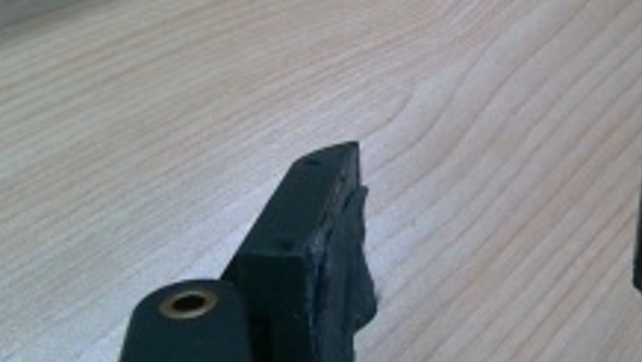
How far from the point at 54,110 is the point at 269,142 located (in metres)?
0.052

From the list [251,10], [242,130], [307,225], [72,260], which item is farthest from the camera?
[251,10]

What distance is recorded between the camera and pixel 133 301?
0.492 ft

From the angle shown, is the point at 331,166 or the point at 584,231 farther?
the point at 584,231

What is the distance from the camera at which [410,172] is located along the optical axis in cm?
17.4

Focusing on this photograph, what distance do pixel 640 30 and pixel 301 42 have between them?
0.123 m

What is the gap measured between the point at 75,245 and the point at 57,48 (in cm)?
5.6

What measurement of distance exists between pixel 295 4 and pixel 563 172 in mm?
95

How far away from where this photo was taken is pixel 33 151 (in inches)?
6.47

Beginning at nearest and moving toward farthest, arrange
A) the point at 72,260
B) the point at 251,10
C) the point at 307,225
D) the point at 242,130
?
the point at 307,225 → the point at 72,260 → the point at 242,130 → the point at 251,10

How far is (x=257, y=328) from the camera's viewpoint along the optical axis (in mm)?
77

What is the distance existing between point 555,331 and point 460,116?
0.067 metres

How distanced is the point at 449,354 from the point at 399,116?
69mm

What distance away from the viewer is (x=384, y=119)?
181mm

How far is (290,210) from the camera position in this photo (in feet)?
0.280

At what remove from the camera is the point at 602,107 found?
19.5cm

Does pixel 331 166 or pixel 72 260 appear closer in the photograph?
pixel 331 166

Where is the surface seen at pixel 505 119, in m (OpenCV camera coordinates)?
(0.056, -0.019, 0.187)

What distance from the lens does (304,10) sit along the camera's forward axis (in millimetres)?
197

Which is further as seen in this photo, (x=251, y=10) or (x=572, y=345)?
(x=251, y=10)

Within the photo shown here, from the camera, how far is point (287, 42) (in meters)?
0.190

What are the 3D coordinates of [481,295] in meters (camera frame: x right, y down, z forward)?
(0.041, 0.029, 0.159)

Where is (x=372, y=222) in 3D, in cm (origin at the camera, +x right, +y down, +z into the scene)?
(1.4, 1.1, 16.5)
